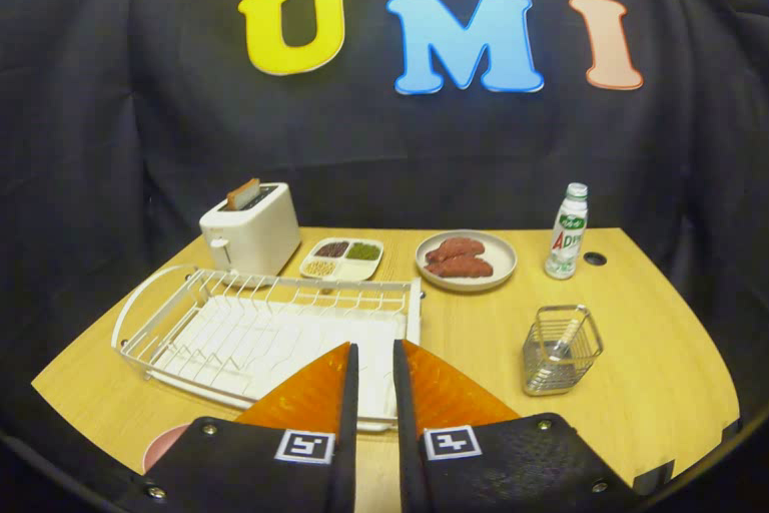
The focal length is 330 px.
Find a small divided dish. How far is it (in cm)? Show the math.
Location: (342, 259)
Edges: (305, 258), (381, 260)
Span in the image = sqrt((381 - 305)**2 + (260 - 258)**2) = 76 px
True span ~ 16.2 cm
Depth = focal length * true span / span in the image = 330 * 16.2 / 76 = 70.3 cm
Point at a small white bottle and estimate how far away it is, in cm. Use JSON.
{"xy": [568, 230], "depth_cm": 51.0}
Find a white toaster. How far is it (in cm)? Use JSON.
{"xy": [250, 230], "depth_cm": 56.7}
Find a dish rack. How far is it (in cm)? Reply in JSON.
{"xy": [267, 334], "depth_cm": 45.5}
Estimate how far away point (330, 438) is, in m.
0.068
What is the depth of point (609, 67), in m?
0.601
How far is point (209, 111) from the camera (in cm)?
80.4
